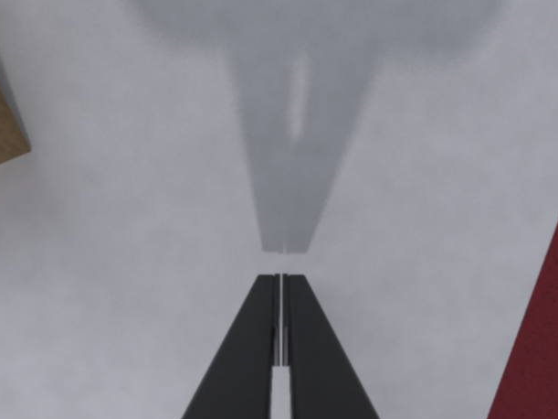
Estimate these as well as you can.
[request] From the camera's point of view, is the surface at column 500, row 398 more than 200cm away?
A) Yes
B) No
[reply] B)
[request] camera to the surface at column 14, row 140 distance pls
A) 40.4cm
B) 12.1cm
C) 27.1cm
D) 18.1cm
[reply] B)
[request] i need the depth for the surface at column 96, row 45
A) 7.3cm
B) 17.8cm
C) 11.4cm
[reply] C)
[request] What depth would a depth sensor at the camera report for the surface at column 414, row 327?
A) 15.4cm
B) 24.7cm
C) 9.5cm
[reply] A)
